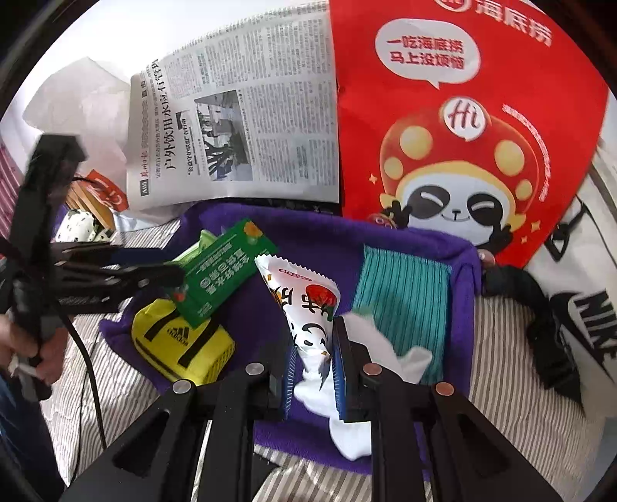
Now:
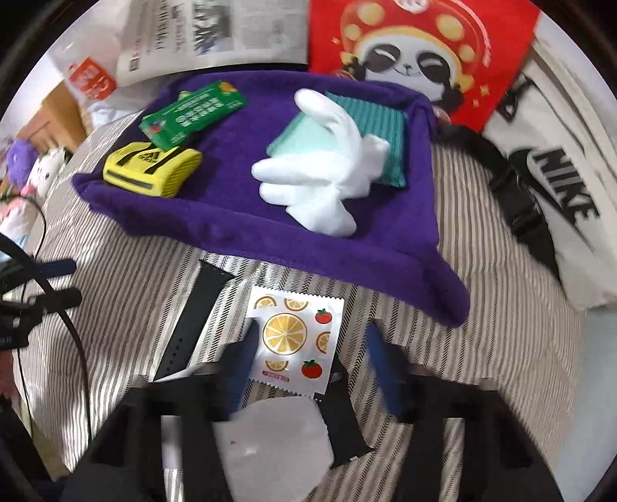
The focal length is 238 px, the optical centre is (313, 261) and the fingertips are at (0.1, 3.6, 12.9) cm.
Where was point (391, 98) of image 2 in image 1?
[436, 252]
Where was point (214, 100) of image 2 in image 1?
[239, 253]
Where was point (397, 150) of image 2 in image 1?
[440, 328]
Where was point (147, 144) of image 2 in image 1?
[173, 305]
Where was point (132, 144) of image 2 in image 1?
[158, 302]
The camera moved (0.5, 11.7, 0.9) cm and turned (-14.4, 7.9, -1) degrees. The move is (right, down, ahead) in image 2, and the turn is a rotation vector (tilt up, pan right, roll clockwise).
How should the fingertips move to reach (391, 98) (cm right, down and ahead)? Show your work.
Same point in image 1: (436, 252)
Lens distortion: too large to triangulate
Depth by eye ≈ 20.5 cm
Right of the camera ≈ 8.6 cm
Down from the camera ≈ -17.9 cm
From the fingertips = (right, down, depth) - fingertips = (8.6, -17.9, 20.5) - (0.1, 3.6, 12.9) = (8.5, -21.5, 7.6) cm
Is that point where the fingertips would close? no
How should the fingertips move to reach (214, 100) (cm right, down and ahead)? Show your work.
Same point in image 1: (239, 253)
Lens distortion: too large to triangulate
Depth by eye ≈ 21.0 cm
Right of the camera ≈ -11.5 cm
Down from the camera ≈ -18.6 cm
From the fingertips = (right, down, depth) - fingertips = (-11.5, -18.6, 21.0) - (0.1, 3.6, 12.9) = (-11.6, -22.2, 8.1) cm
Is that point where the fingertips would close? no
